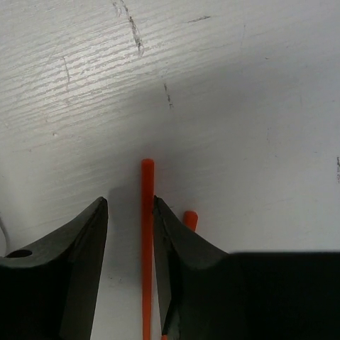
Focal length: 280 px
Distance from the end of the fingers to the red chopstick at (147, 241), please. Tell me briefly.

Looks like 29 mm.

